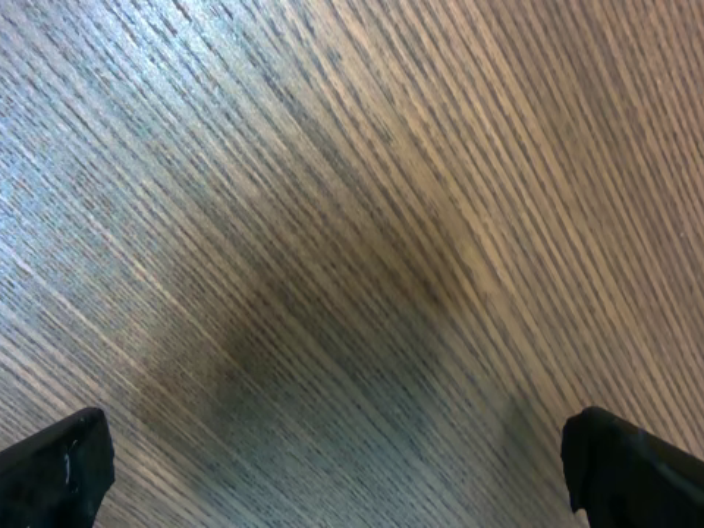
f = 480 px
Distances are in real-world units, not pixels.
The straight-line distance between point (x=436, y=34) and point (x=71, y=41) is 0.07 meters.
From where the picture was taken, point (x=637, y=382) is about 0.13 meters away.
From the viewpoint of this photo, point (x=71, y=41) is 0.09 meters away.
By my estimate, point (x=8, y=473) is 0.07 meters from the camera.
In camera coordinates, point (x=635, y=47) has a depth of 0.11 meters.
The distance from the camera to point (x=436, y=34) comes out to 0.10 meters.
The real-world distance between point (x=637, y=382) and point (x=8, y=473) is approximately 0.14 meters.
The camera sees point (x=263, y=486) at a depth of 0.12 meters.
